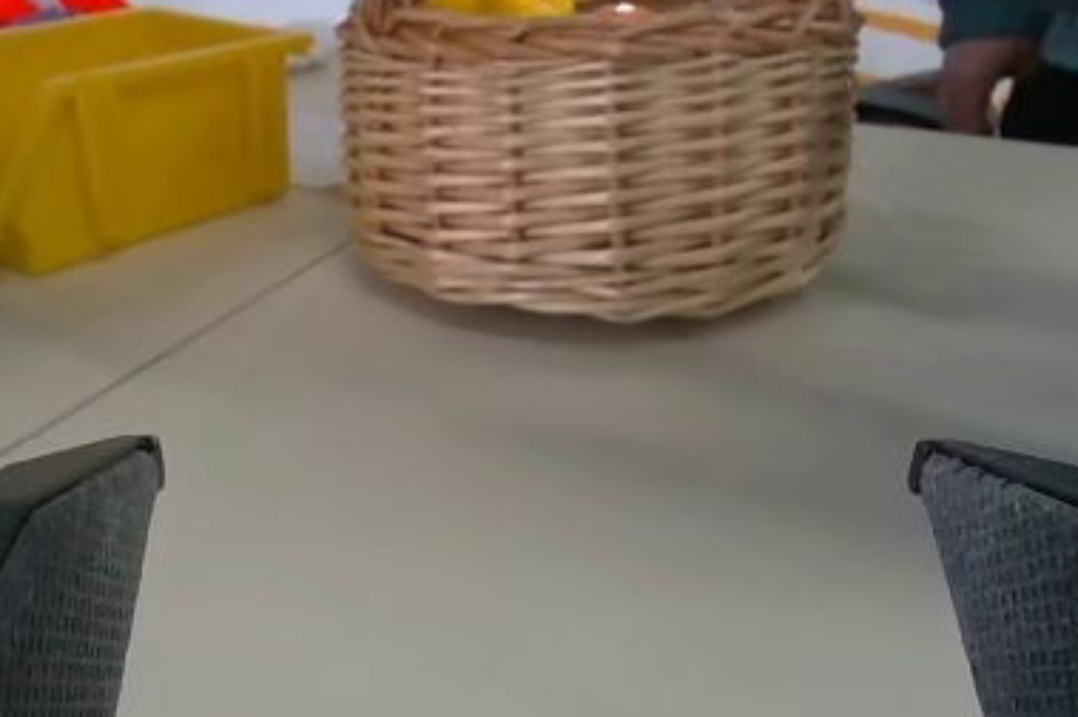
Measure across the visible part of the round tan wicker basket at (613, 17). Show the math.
Real size ≈ 17.7 cm
Opposite edges: (345, 17), (860, 17)
Apparent size = 860 − 345 = 515 px
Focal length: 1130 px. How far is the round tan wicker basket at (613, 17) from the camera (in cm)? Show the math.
Depth = focal length × real size / apparent size = 1130 × 17.7 / 515 = 38.8 cm
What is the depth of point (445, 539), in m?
0.28
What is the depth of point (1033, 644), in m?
0.09
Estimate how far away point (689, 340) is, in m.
0.40
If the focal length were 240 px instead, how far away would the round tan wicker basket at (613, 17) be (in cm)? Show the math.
Depth = focal length × real size / apparent size = 240 × 17.7 / 515 = 8.2 cm
